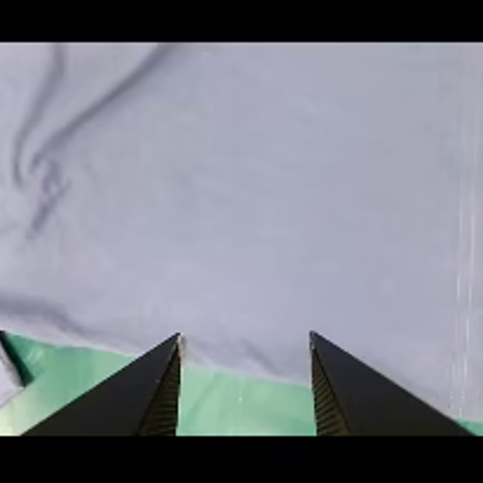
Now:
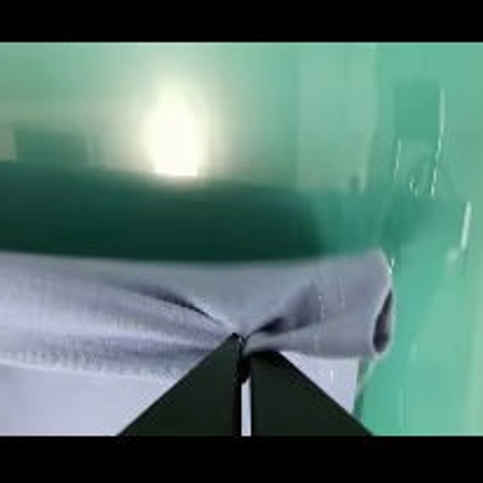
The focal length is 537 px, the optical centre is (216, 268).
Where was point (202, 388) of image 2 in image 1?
on the gripper
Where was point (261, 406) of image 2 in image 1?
on the gripper
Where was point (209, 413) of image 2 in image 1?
on the gripper
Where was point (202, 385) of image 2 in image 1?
on the gripper
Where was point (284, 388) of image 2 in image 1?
on the gripper
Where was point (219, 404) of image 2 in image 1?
on the gripper
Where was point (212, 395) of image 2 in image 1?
on the gripper
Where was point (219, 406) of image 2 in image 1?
on the gripper
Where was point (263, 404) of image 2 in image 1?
on the gripper
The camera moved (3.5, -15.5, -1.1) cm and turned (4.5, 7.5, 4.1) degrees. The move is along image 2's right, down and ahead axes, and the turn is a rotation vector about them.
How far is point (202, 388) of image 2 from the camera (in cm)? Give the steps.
In image 1: it moves with the camera, so can't triangulate
Depth ≈ 12.5 cm
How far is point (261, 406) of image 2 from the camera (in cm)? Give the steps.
In image 1: it moves with the camera, so can't triangulate
Depth ≈ 12.2 cm
